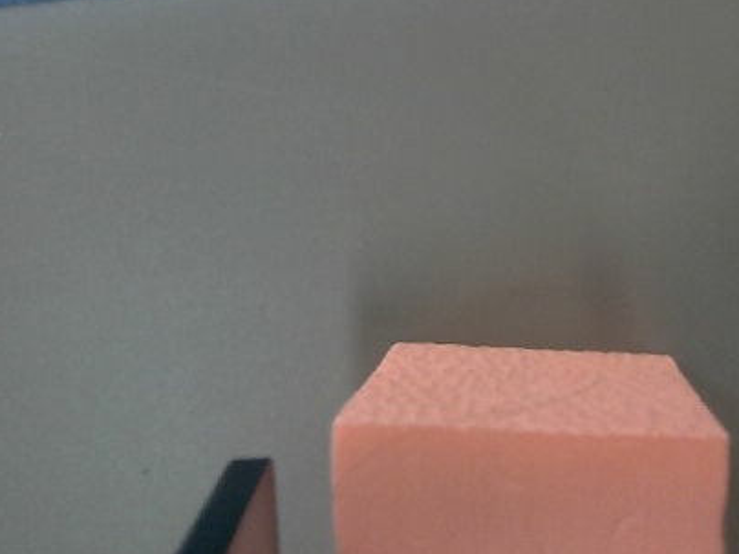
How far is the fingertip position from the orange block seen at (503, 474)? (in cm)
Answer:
4.2 centimeters
